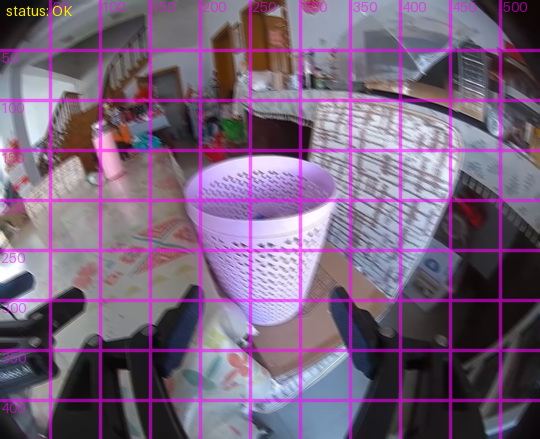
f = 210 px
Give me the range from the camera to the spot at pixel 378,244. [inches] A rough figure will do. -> 18 inches.
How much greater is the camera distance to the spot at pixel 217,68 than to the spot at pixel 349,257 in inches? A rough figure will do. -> 91 inches.
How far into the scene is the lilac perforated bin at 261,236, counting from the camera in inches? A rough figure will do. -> 8 inches.
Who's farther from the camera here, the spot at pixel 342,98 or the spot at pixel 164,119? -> The spot at pixel 164,119.
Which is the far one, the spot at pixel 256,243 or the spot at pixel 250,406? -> The spot at pixel 250,406.
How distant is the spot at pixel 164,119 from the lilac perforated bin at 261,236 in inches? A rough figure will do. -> 121 inches.
